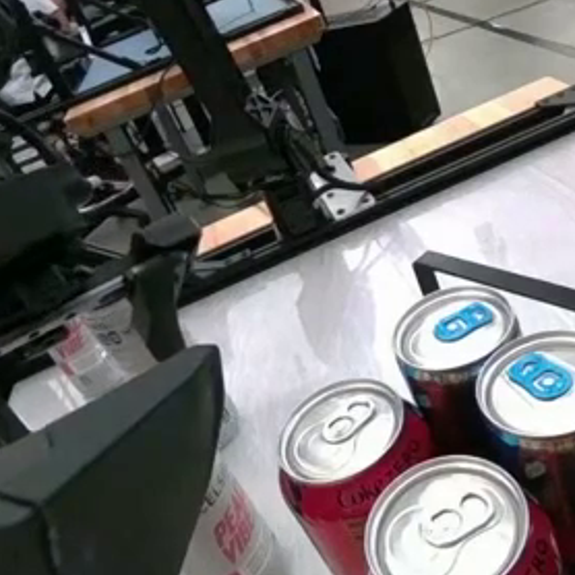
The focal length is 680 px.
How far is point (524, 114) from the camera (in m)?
0.83
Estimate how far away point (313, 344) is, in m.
0.61
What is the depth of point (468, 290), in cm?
29.3
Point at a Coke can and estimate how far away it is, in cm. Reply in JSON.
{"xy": [456, 325], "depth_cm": 27.7}
